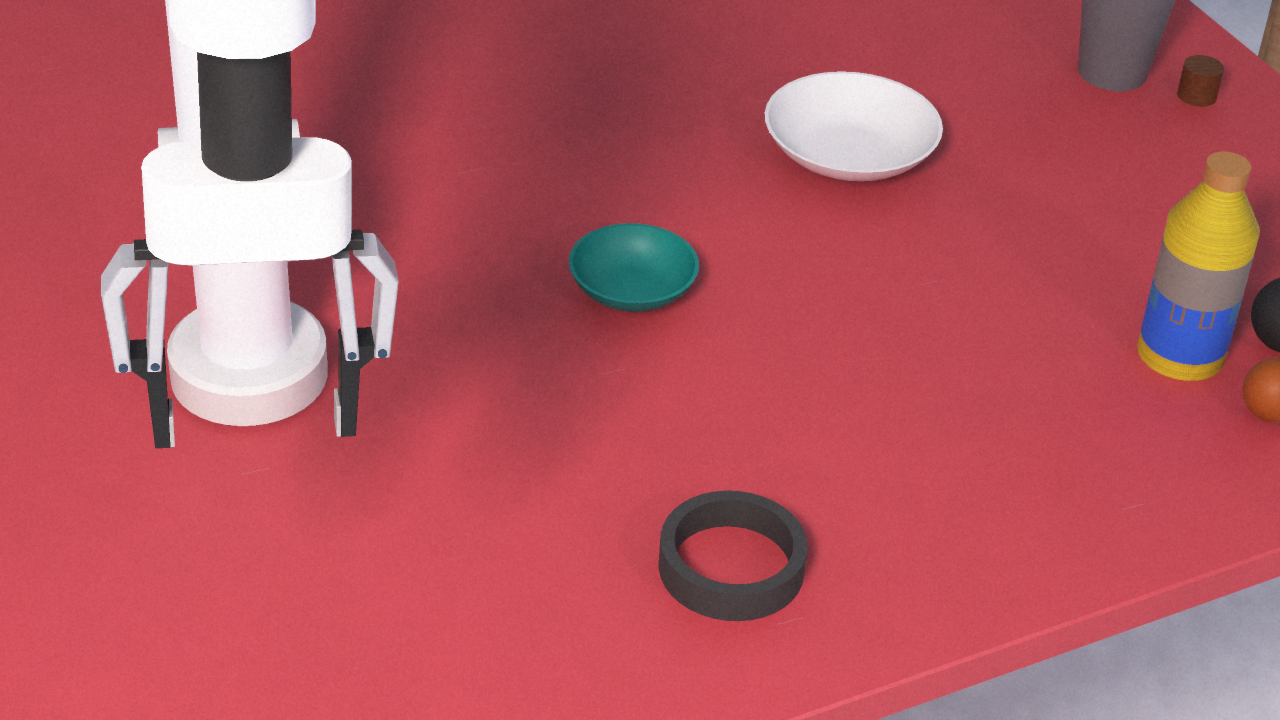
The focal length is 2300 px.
Query: So how far away from us is the bottle at (1201, 274) in this picture? Roughly is fine.
Result: The z-distance from the camera to the bottle at (1201, 274) is 5 feet.
Query: Give me the depth of the bowl at (633, 266). Roughly is fine.
Result: From the viewpoint of this photo, the bowl at (633, 266) is 6 feet away.
Query: Hey, which is nearer the camera, the spot at (1154, 601) or the cylinder at (1200, 80)?
Result: Of the spot at (1154, 601) and the cylinder at (1200, 80), the lower depth value goes to the spot at (1154, 601).
Query: How far back from the lens is the spot at (908, 158)? Roughly is fine.
Result: The distance from the camera to the spot at (908, 158) comes out to 6 feet.
Query: Estimate how far from the lens the spot at (1203, 329) is. Roughly is fine.
Result: The range from the camera to the spot at (1203, 329) is 5 feet.
Query: If I'm looking through this camera, how far away is the spot at (1147, 315)? Roughly is fine.
Result: Seen from the camera, the spot at (1147, 315) lies at a depth of 5 feet.
